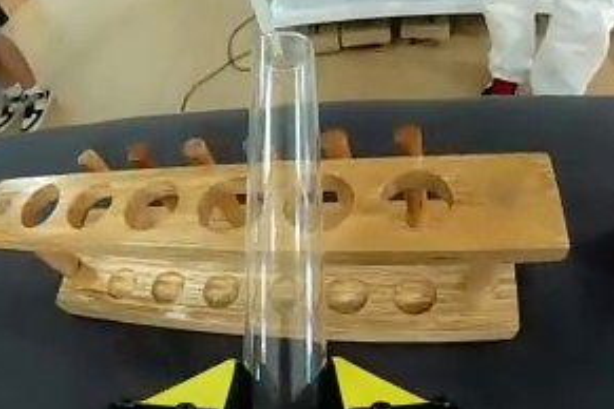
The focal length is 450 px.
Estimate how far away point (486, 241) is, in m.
0.115
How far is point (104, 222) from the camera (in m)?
0.154
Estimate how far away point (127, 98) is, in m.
1.735
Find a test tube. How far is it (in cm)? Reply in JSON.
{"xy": [279, 176], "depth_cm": 11.4}
